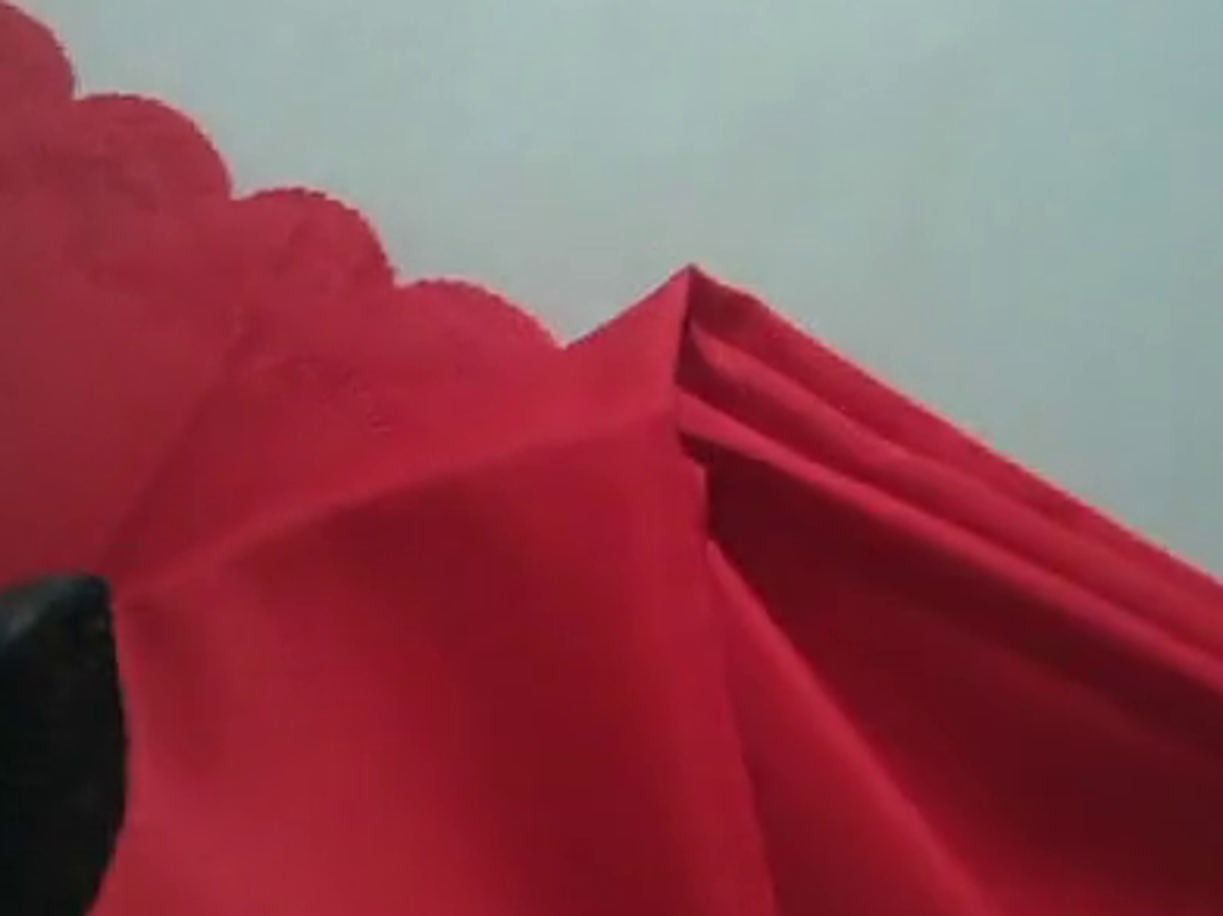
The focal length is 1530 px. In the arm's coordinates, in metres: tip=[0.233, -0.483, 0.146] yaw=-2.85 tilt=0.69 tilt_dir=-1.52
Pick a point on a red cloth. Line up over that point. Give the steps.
Red cloth: at (661, 729)
Where the gripper would land: (569, 729)
Gap right in the picture ≈ 0.014 m
Gap up in the picture ≈ 0.000 m
Picture right, in the arm's axes = (cos(yaw), sin(yaw)) = (cos(-2.85), sin(-2.85)) = (-0.958, -0.287)
Picture up, in the arm's axes = (-sin(yaw), cos(yaw)) = (0.287, -0.958)
Move = gap right × picture right + gap up × picture up = 0.014 × (-0.958, -0.287) + 0.000 × (0.287, -0.958) = (-0.013, -0.004) m
New position = tip + move = (0.233, -0.483) + (-0.013, -0.004) = (0.220, -0.487) m
Length of the move = √((-0.013)² + (-0.004)²) = 0.014 m
Lined up before the move (within 0.02 m)? 0.014 < 0.02, so yes
